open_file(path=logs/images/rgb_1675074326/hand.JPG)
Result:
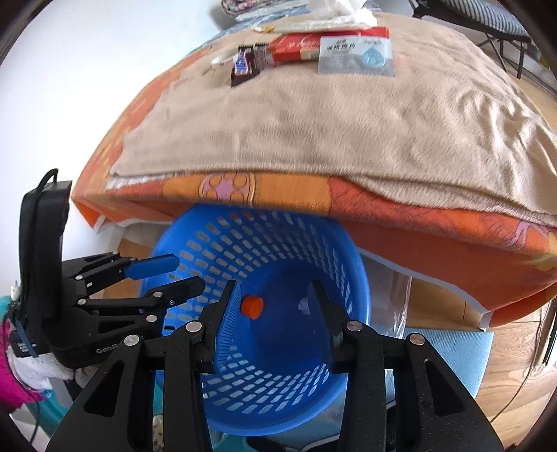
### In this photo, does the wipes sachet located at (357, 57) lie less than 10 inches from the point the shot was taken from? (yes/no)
yes

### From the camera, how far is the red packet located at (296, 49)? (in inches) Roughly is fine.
7 inches

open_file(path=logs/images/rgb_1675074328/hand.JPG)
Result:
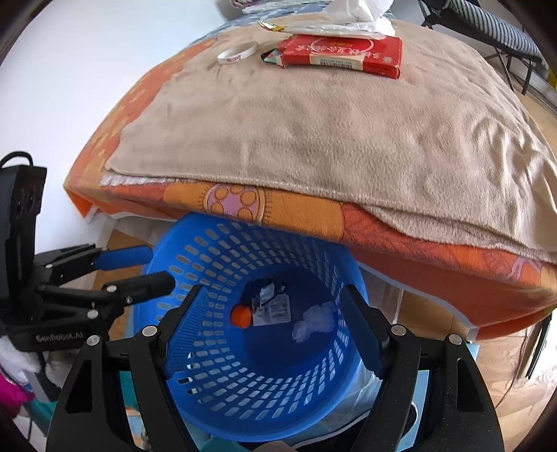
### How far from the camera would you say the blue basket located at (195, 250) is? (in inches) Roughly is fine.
11 inches

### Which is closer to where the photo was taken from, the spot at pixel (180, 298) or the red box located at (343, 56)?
the red box located at (343, 56)

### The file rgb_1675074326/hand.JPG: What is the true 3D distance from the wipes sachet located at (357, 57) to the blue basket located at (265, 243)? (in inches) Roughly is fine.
11 inches

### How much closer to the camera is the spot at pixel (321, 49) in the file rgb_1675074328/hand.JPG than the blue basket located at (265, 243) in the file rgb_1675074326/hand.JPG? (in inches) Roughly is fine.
6 inches

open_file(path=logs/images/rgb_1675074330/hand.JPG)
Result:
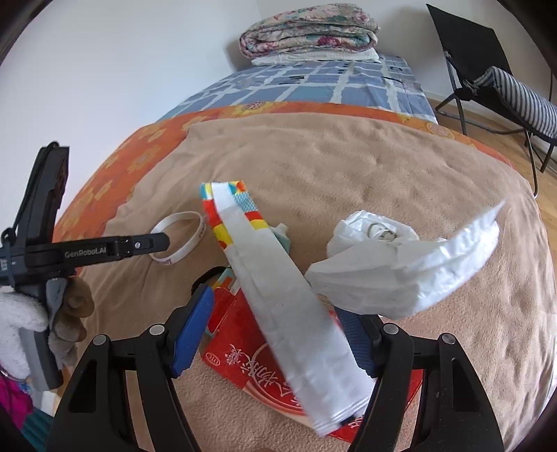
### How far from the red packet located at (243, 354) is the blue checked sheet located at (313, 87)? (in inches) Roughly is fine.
26 inches

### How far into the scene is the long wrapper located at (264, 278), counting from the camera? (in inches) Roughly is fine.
5 inches

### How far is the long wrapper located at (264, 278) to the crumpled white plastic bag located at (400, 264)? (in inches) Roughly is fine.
3 inches

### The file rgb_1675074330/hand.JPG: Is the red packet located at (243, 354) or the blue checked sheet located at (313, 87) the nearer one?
the red packet

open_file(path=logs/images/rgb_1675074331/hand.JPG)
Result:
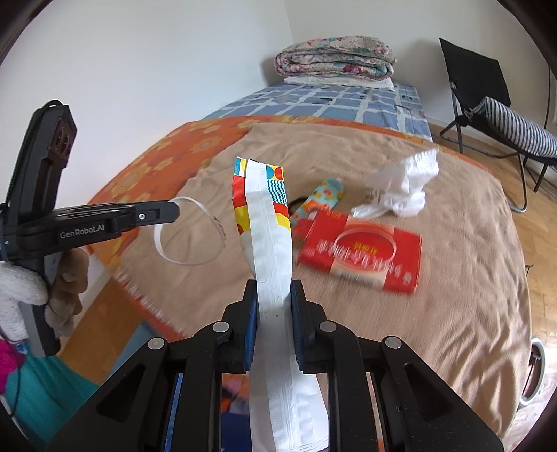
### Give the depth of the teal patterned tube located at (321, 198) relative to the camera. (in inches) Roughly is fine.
12 inches

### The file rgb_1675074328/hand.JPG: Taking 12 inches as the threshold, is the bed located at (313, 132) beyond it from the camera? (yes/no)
no

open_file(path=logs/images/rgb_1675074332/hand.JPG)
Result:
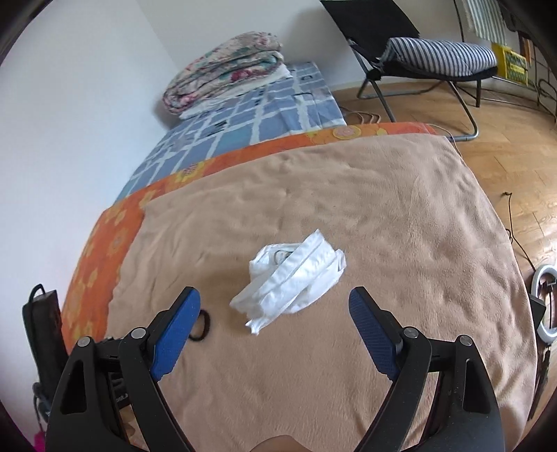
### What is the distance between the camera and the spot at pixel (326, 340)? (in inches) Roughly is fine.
7 inches

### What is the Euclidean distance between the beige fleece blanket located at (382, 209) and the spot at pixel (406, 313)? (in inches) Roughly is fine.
5 inches

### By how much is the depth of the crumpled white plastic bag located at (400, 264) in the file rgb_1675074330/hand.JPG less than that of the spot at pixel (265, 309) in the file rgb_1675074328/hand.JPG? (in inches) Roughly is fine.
13 inches

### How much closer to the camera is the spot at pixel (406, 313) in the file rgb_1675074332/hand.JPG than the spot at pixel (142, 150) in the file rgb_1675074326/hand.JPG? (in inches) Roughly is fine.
3 inches

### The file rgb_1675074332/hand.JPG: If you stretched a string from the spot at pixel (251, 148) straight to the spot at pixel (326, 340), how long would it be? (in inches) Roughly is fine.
16 inches

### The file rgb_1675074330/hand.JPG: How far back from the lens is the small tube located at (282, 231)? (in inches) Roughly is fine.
7 inches

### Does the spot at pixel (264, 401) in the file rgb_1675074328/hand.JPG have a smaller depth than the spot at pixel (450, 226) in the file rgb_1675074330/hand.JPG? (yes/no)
no

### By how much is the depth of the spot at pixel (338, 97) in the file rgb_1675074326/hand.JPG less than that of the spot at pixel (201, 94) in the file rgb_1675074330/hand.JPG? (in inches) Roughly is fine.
25 inches

